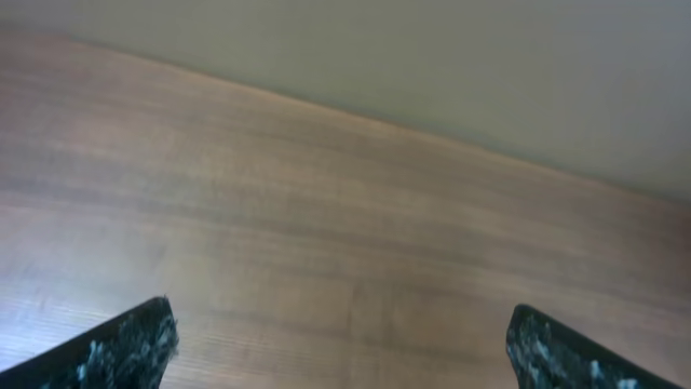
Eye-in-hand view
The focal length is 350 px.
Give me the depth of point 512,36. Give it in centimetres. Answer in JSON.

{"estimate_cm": 43.9}

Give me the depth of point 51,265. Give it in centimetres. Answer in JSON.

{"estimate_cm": 26.1}

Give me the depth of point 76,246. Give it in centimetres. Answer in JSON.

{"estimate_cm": 27.6}

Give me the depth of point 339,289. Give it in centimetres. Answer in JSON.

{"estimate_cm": 31.0}

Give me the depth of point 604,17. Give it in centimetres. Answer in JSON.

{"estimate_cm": 41.7}

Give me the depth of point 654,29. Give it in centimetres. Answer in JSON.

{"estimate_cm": 42.3}

